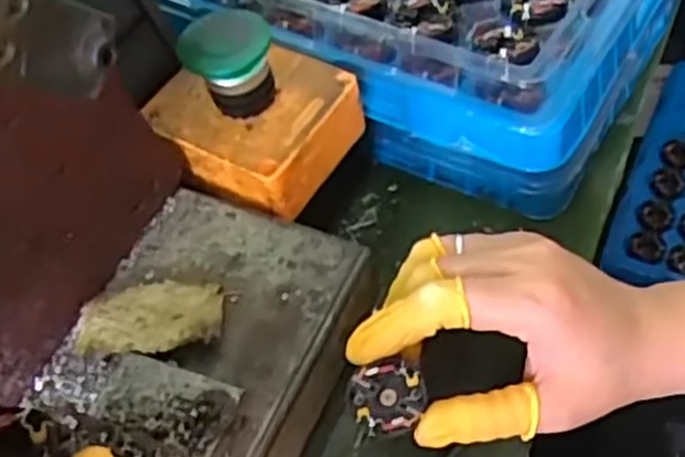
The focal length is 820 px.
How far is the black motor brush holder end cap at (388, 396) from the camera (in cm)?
32.3
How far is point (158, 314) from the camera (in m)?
0.316
